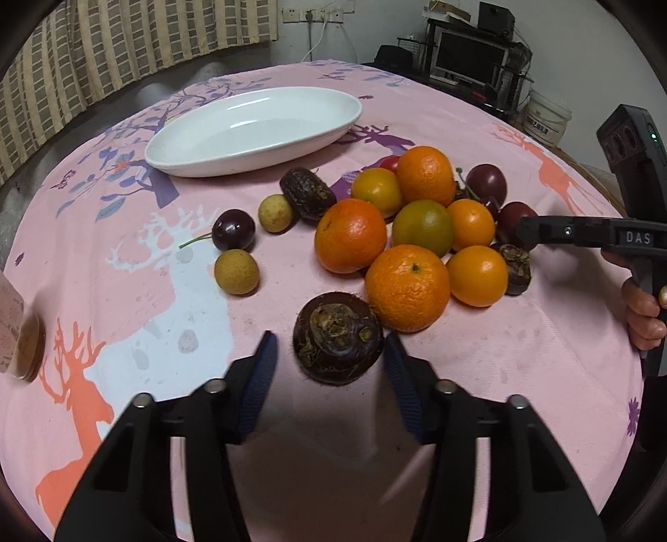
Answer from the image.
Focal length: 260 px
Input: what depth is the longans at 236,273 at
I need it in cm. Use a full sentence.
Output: The longans at 236,273 appears at a camera distance of 13.0 cm.
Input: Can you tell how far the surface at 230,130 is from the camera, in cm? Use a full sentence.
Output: In camera coordinates, the surface at 230,130 has a depth of 27.6 cm.
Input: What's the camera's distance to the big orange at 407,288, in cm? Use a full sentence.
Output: The big orange at 407,288 appears at a camera distance of 11.2 cm.
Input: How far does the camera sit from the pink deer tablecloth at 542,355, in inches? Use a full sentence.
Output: The pink deer tablecloth at 542,355 appears at a camera distance of 4.4 in.
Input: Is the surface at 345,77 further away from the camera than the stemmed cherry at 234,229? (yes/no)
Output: Yes
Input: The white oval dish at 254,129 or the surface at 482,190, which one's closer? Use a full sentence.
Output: Of the surface at 482,190 and the white oval dish at 254,129, the camera is closer to the surface at 482,190.
